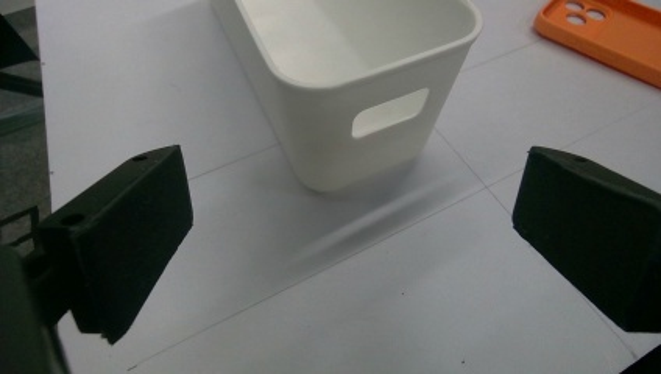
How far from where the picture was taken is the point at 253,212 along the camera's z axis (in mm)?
205

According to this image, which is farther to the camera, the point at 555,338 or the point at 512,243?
the point at 512,243

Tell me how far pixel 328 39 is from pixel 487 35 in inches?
5.32

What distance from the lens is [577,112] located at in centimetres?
24.0

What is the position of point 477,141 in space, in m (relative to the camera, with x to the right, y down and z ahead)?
(0.100, -0.031, 0.229)

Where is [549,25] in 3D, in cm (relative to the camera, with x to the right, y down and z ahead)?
(17.8, -13.1, 27.2)

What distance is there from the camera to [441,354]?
16.3 cm

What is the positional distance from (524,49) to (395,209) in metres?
0.189

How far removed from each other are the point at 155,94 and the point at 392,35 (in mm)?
181

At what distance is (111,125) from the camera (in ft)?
0.800

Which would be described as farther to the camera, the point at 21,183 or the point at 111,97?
the point at 21,183

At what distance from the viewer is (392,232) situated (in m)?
0.196

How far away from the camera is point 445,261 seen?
187 millimetres

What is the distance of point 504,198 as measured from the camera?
0.676ft

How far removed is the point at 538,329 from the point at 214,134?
22.6 centimetres

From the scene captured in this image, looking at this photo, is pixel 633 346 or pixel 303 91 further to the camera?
pixel 633 346

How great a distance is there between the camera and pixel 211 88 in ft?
0.855

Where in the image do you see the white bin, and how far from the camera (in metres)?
(367,94), 0.139 metres
